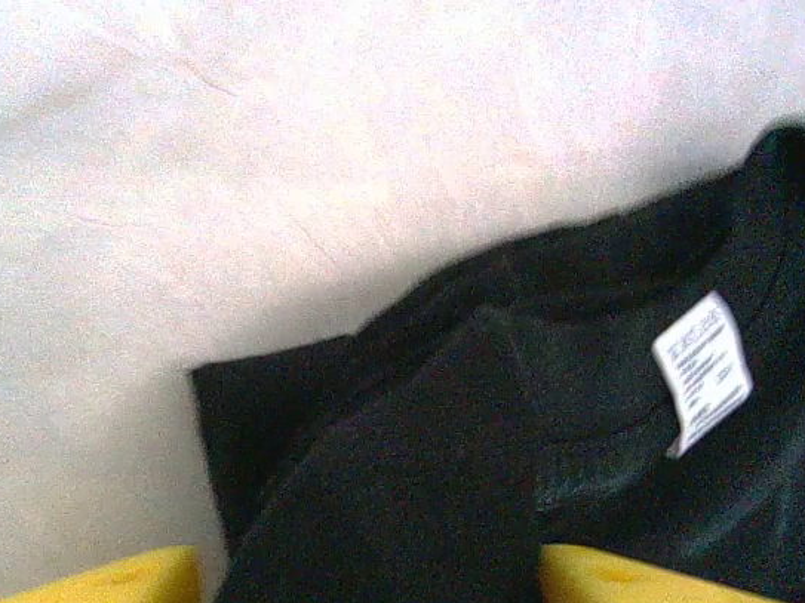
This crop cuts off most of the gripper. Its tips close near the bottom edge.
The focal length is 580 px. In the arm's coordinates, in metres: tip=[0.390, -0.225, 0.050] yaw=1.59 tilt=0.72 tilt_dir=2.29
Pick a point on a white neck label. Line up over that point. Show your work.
White neck label: at (703, 371)
Spot straight below the gripper: (368, 577)
Gap right in the picture ≈ 0.077 m
Gap up in the picture ≈ 0.031 m
Picture right, in the arm's axes = (cos(yaw), sin(yaw)) = (cos(1.59), sin(1.59)) = (-0.019, 1.000)
Picture up, in the arm's axes = (-sin(yaw), cos(yaw)) = (-1.000, -0.019)
Move = gap right × picture right + gap up × picture up = 0.077 × (-0.019, 1.000) + 0.031 × (-1.000, -0.019) = (-0.032, 0.076) m
Goal = tip + move = (0.390, -0.225) + (-0.032, 0.076) = (0.358, -0.149) m
Distance to move = √((-0.032)² + 0.076²) = 0.082 m
Lined up before moving (within 0.02 m)? 0.082 ≥ 0.02, so no
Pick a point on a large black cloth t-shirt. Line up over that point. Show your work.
Large black cloth t-shirt: at (389, 489)
Spot straight below the gripper: (368, 577)
Gap right in the picture ≈ -0.005 m (measured parallel to the ground, though from here the point appears right of the landing spot)
Gap up in the picture ≈ 0.017 m
Picture right, in the arm's axes = (cos(yaw), sin(yaw)) = (cos(1.59), sin(1.59)) = (-0.019, 1.000)
Picture up, in the arm's axes = (-sin(yaw), cos(yaw)) = (-1.000, -0.019)
Move = gap right × picture right + gap up × picture up = -0.005 × (-0.019, 1.000) + 0.017 × (-1.000, -0.019) = (-0.017, -0.005) m
Goal = tip + move = (0.390, -0.225) + (-0.017, -0.005) = (0.373, -0.230) m
Distance to move = √((-0.017)² + (-0.005)²) = 0.018 m
Lined up before moving (within 0.02 m)? 0.018 < 0.02, so yes
